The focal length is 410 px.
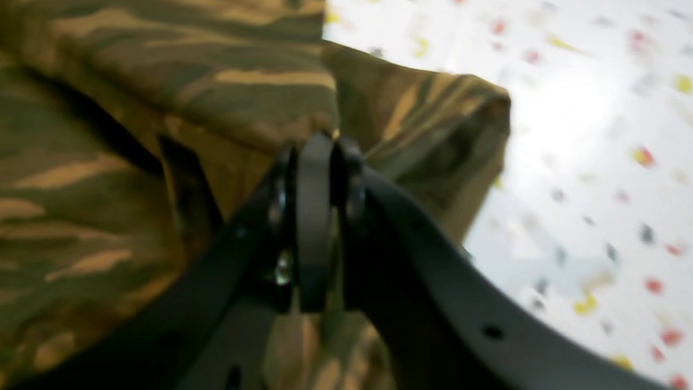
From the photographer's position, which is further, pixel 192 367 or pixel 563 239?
pixel 563 239

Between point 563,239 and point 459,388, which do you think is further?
point 563,239

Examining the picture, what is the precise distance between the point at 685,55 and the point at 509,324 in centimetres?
24.9

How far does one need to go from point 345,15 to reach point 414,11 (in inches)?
1.51

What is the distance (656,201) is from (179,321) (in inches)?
9.75

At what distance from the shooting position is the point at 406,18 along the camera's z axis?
0.220 meters

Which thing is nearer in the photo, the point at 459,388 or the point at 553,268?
the point at 459,388

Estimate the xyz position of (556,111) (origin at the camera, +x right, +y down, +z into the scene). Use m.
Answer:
(0.113, -0.045, 0.222)

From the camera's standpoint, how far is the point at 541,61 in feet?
0.729

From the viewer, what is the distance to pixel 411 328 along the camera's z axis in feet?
0.241

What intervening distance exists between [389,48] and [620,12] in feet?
0.424

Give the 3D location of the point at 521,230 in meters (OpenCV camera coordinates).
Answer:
(0.091, 0.018, 0.217)

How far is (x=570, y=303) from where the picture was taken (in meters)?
0.217

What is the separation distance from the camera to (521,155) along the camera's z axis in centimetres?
21.9

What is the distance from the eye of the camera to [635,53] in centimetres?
22.4

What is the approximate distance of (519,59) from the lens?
0.727 feet

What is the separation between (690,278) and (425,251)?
219 mm

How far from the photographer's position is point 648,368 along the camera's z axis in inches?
8.46

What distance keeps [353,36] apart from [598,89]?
13.6 centimetres

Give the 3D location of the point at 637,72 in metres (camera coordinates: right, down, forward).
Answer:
(0.158, -0.067, 0.224)

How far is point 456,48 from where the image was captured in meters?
0.220
